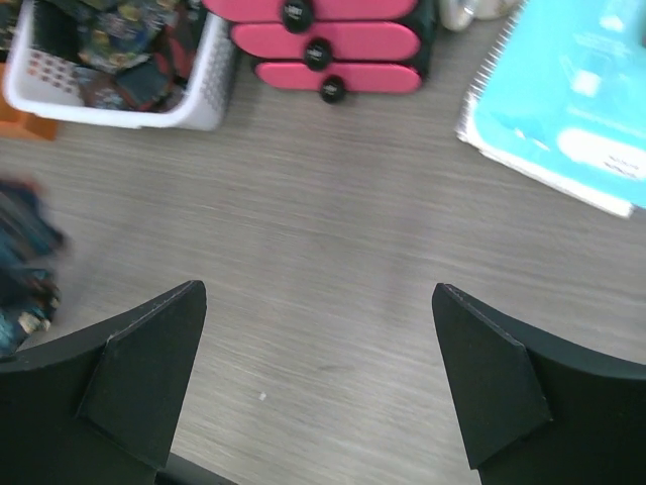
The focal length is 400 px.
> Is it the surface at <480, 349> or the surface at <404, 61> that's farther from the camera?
Comparing how far the surface at <480, 349> and the surface at <404, 61> are from the camera, the farther is the surface at <404, 61>.
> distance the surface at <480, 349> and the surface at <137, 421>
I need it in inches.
The distance separating the surface at <480, 349> and the surface at <137, 421> is roughly 3.5in.
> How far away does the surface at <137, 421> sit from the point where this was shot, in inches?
In this image, the depth of the surface at <137, 421> is roughly 3.8in.
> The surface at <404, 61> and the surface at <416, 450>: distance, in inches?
The distance separating the surface at <404, 61> and the surface at <416, 450> is roughly 14.7in.
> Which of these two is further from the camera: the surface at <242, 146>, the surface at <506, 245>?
From the camera's viewpoint, the farther of the surface at <242, 146> and the surface at <506, 245> is the surface at <242, 146>.
